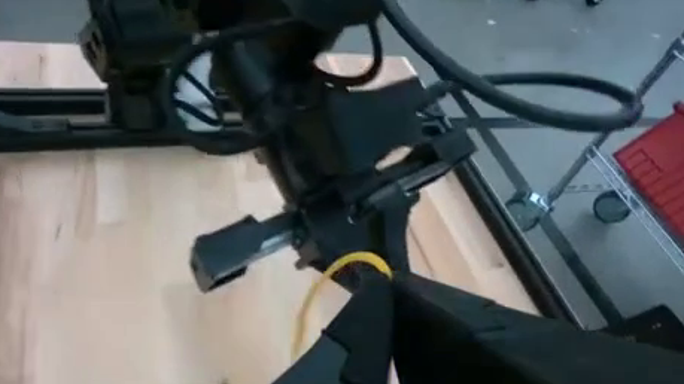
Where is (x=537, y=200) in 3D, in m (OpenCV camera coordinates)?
(0.612, 0.026, 1.512)

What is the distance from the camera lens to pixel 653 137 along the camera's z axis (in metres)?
1.26

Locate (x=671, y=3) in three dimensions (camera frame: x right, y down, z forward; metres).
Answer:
(2.499, -1.429, 3.682)

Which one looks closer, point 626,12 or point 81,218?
point 81,218

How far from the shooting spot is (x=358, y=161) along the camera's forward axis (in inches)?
9.68

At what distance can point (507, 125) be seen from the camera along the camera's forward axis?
204.3 centimetres

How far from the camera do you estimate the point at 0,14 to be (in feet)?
5.44

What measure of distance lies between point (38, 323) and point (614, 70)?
2.99 m

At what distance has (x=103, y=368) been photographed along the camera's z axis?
0.35 metres

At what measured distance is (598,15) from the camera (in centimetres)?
319.3

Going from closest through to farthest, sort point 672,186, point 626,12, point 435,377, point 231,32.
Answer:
point 435,377
point 231,32
point 672,186
point 626,12

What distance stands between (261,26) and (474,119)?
1.85 metres

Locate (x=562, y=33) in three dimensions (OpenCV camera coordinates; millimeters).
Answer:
(1293, -929, 2848)

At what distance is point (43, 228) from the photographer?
41.4cm

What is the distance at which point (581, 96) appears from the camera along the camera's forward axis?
7.835 ft

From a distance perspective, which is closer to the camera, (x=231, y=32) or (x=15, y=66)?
(x=231, y=32)

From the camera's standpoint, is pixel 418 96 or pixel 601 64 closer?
pixel 418 96

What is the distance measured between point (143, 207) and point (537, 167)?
1.72 meters

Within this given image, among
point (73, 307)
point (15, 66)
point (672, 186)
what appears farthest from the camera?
point (672, 186)

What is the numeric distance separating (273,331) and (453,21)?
2.50 metres

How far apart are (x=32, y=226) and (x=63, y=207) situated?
0.03 meters

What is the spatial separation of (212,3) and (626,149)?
132.8 centimetres

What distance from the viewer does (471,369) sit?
6.3 centimetres
